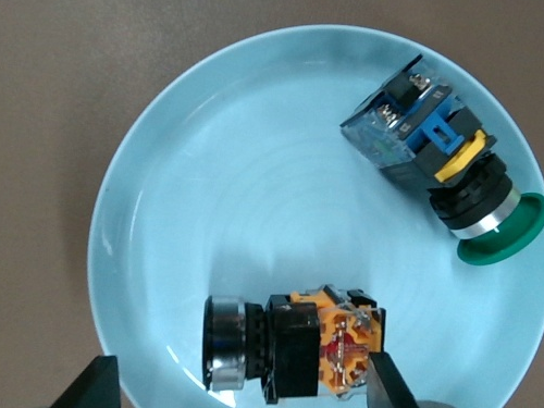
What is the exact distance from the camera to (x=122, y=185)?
161 millimetres

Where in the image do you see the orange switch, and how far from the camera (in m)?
(292, 345), 0.149 m

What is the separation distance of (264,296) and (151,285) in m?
0.047

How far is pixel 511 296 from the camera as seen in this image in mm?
180

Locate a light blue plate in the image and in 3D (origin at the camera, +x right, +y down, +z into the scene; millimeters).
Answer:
(192,209), at (-33, 2, 175)

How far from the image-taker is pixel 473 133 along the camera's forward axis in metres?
0.151

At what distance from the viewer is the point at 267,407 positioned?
0.566 ft

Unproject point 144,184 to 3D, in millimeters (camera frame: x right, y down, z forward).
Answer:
(-51, -8, 169)

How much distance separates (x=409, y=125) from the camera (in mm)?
149

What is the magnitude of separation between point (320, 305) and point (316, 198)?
0.045m

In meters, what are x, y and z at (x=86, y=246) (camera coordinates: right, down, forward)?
(-0.078, 0.018, 0.177)

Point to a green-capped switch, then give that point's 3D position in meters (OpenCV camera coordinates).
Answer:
(442,160), at (0.061, -0.016, 0.150)

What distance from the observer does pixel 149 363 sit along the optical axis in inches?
6.46

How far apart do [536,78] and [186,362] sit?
0.196 metres

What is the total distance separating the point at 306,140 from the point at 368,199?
3.7cm

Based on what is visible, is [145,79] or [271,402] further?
[145,79]

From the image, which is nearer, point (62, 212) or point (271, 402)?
point (271, 402)

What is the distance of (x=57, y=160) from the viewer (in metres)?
0.175

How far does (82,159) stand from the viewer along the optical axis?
176 millimetres
